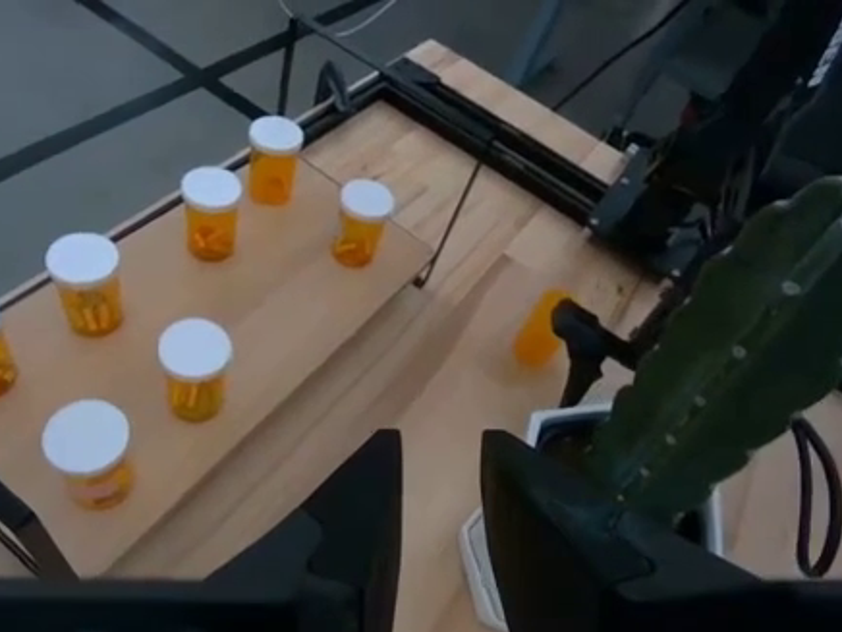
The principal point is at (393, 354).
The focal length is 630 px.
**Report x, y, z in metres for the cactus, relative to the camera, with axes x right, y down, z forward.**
(0.146, -0.017, 0.231)

